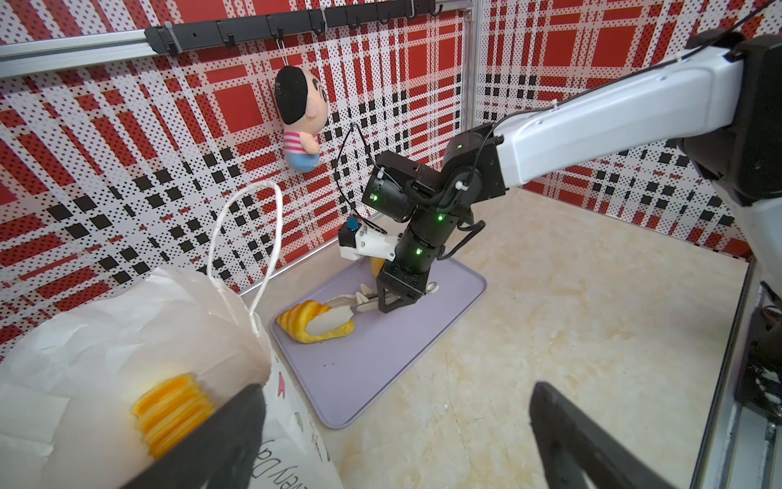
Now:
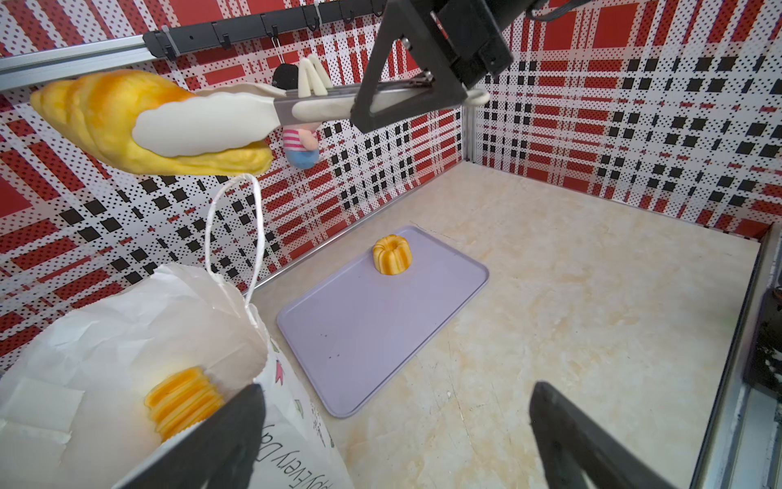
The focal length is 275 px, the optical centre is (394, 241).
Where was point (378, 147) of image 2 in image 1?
[377, 153]
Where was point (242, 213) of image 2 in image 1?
[237, 214]
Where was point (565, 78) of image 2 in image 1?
[563, 94]
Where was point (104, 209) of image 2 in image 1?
[94, 206]
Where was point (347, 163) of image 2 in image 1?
[346, 167]
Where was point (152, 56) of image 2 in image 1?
[153, 52]
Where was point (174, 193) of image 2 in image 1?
[168, 192]
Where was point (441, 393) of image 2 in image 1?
[438, 404]
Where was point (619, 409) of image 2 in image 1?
[615, 424]
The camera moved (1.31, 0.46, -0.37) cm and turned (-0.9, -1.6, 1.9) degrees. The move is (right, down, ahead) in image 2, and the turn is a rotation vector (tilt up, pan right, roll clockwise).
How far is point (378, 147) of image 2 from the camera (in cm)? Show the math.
Match in image 1: (377, 153)
Lens distortion: small
Corrected for the turn = (377, 153) rotated by (0.9, 1.6, -1.9) degrees = (382, 149)
Shift in x = 382 − 378 = 4 px, too small to triangulate
Depth ≈ 80.0 cm
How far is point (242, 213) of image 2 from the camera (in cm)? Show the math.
Match in image 1: (237, 214)
Lens distortion: small
Corrected for the turn = (237, 214) rotated by (0.9, 1.6, -1.9) degrees = (246, 215)
Shift in x = 246 − 242 = 4 px, too small to triangulate
Depth ≈ 61.7 cm
